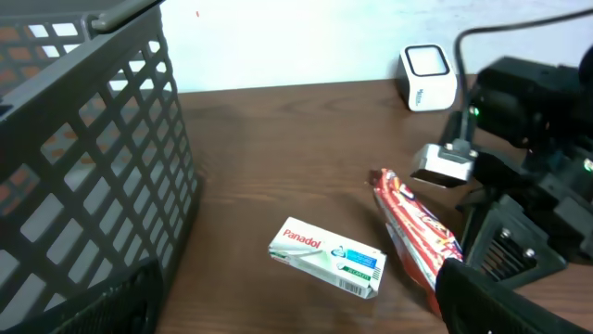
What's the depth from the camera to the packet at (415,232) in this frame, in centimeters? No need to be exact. 26 cm
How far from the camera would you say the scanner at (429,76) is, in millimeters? 550 mm
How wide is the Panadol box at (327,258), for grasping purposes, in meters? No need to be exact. 0.05 m
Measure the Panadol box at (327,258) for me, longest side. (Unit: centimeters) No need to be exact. 13 cm
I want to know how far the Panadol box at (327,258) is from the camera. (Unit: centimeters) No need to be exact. 34 cm
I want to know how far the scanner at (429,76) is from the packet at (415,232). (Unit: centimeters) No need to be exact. 39 cm
